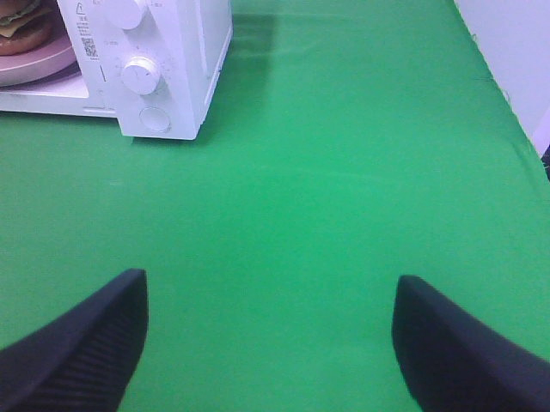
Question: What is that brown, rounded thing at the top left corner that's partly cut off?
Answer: It looks like a burger, possibly a toy one.

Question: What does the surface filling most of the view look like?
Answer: It is a plain, smooth, bright green surface.

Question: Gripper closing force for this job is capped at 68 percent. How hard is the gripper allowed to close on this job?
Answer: Its closing force is capped at 68 percent.

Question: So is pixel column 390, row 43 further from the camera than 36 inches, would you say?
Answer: No

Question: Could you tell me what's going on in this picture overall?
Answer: The view is mostly an empty green surface, with two dark, blurry gripper fingers reaching in from the bottom corners. At the upper left is a white boxy object with round knobs, beside a pinkish round plate with part of a burger on it. Nothing is between the gripper fingers.

